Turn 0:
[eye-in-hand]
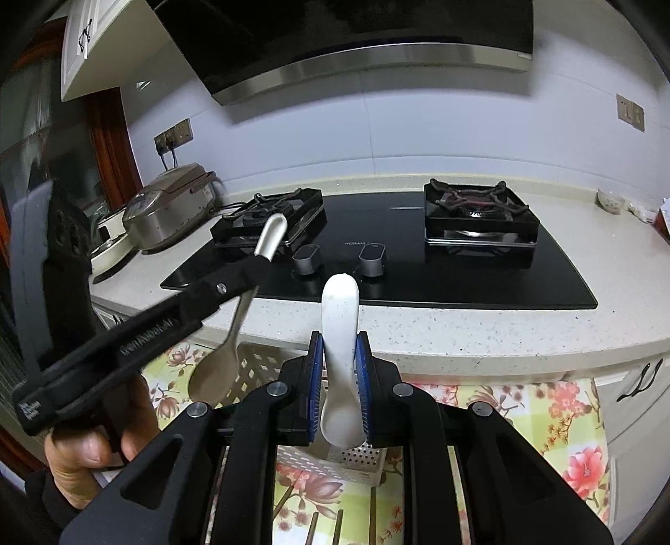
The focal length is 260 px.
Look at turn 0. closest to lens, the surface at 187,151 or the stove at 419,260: the stove at 419,260
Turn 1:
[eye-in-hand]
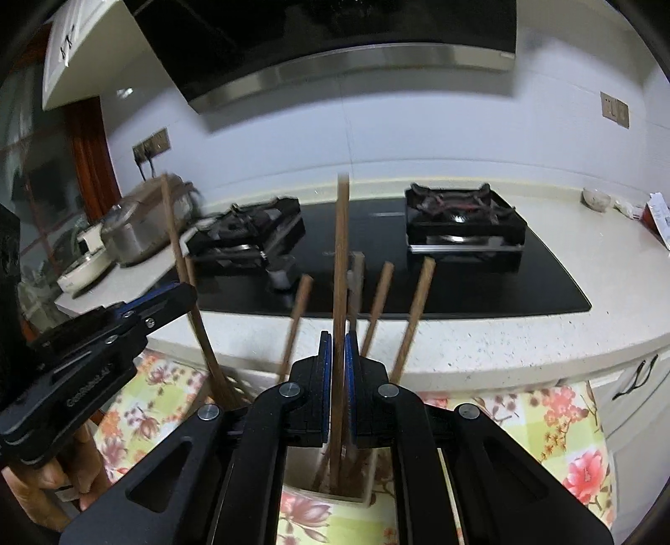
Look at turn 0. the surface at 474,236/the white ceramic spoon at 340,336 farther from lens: the surface at 474,236
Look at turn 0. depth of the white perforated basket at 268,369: 24.0 cm
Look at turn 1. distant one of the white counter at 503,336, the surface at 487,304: the surface at 487,304
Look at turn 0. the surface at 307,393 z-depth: 7.7 cm
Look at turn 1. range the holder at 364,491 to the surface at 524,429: 23.0 cm
